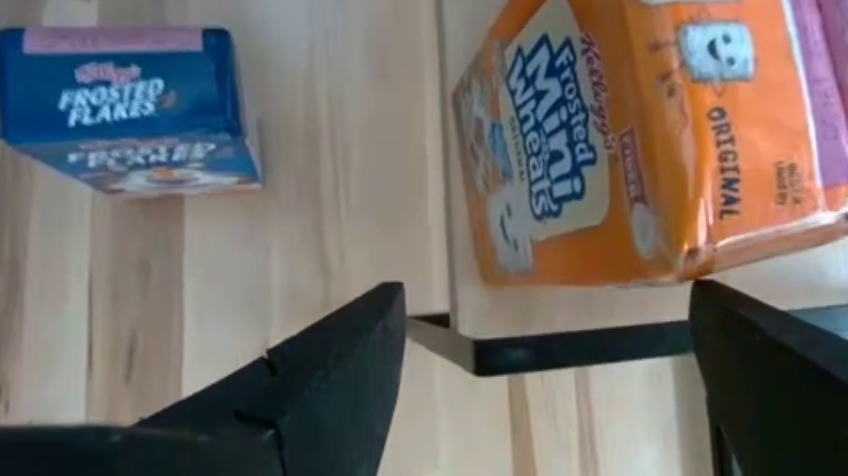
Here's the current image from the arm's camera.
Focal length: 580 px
How far must you still advance to be level with the blue cereal box near 123,109? (Unit: cm)

Around 10.0cm to go.

Tell me how far the end effector's fingertips are from the orange box near 633,114. (Unit: cm)

Roughly 3.8cm.

From the end effector's own viewpoint, up or down to point at the blue cereal box near 123,109?

Go up.

In this wrist-cam shot, is the blue cereal box near 123,109 right of the fingers? Answer yes or no.

no

